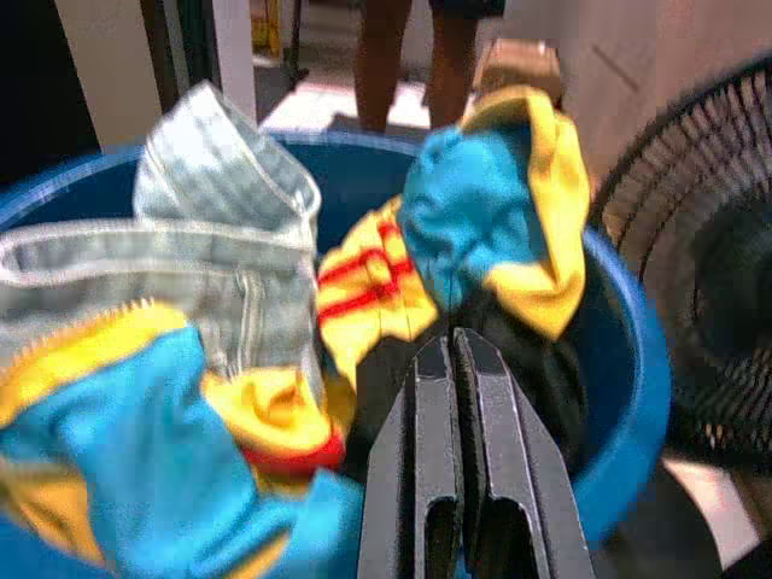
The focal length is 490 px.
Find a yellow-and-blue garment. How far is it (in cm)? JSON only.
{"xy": [491, 216], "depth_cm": 30.1}
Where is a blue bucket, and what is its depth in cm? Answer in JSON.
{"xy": [615, 332], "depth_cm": 24.0}
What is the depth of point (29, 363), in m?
0.174
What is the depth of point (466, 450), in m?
0.078
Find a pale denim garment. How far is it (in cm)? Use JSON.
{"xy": [221, 250], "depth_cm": 24.3}
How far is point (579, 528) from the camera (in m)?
0.066
